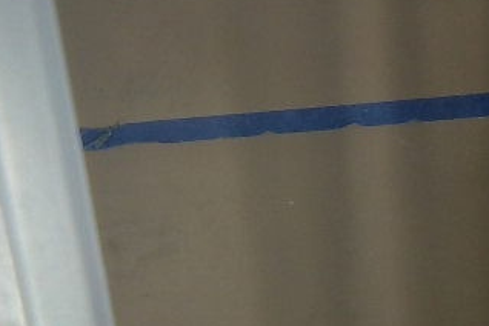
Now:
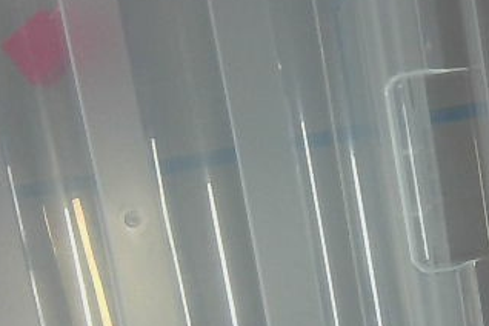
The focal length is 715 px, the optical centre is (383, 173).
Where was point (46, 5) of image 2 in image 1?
out of view
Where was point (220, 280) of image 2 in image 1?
out of view
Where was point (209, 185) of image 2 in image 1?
out of view
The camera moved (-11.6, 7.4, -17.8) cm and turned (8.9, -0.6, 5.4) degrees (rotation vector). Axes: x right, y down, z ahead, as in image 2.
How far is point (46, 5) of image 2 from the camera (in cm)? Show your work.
Match in image 1: out of view, so can't triangulate
Depth by eye ≈ 44.3 cm
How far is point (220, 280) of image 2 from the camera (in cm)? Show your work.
Match in image 1: out of view, so can't triangulate
Depth by eye ≈ 46.6 cm
